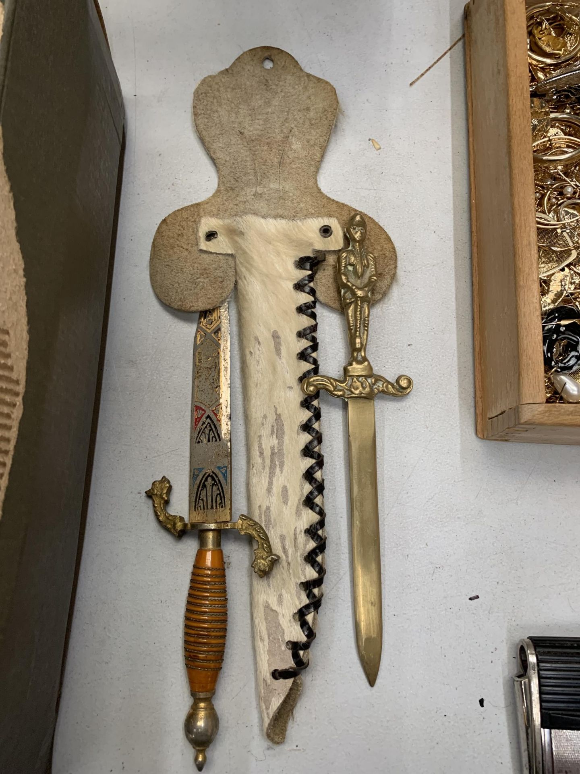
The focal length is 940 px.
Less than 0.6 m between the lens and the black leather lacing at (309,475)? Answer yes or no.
yes

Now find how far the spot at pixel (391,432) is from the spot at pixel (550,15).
roughly 0.238 m

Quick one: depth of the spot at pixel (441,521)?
roughly 0.470 m

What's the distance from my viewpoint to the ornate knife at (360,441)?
roughly 0.461 m

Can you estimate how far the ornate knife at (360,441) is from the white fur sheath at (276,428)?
roughly 0.042 m

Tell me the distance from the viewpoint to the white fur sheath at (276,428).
roughly 0.458 m

